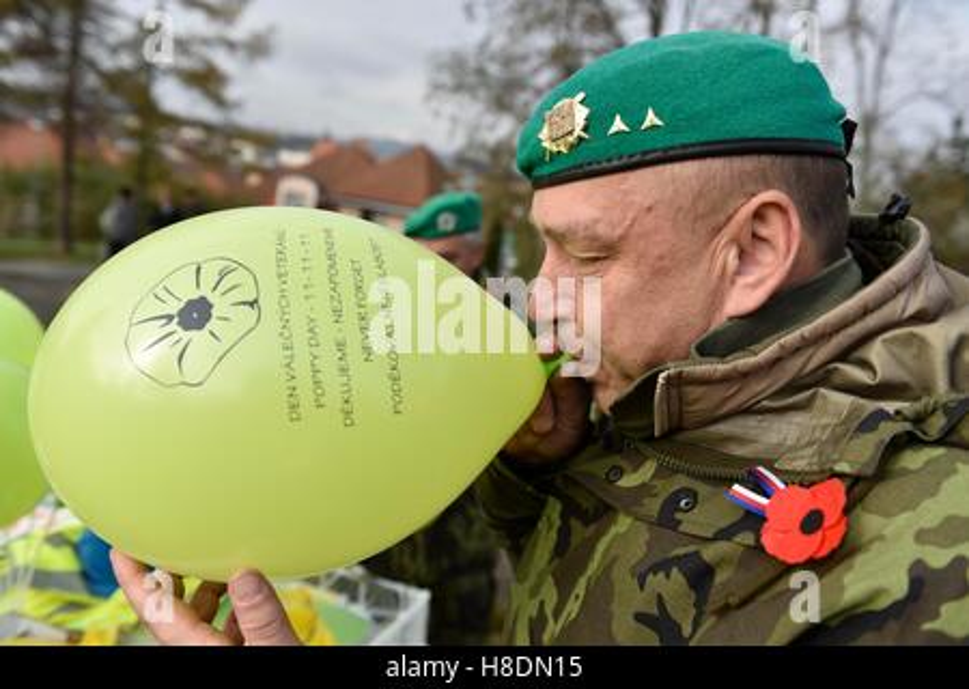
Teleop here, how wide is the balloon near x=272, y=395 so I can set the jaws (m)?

Approximately 0.222 metres.

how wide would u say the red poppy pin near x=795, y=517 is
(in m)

Approximately 0.055 metres.

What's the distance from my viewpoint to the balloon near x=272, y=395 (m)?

Approximately 0.725 metres.

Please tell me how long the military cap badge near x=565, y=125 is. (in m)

Approximately 0.048 metres.

